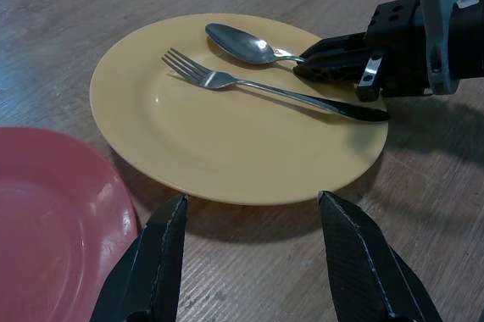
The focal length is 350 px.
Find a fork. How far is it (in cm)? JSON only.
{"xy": [191, 70], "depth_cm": 30.2}
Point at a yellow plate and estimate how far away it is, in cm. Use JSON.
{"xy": [232, 145], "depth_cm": 25.7}
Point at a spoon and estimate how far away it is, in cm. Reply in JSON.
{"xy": [251, 49], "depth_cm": 31.4}
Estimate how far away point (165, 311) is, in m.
0.07
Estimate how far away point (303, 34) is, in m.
0.33
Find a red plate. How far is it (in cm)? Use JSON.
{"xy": [42, 219], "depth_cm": 21.5}
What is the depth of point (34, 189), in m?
0.23
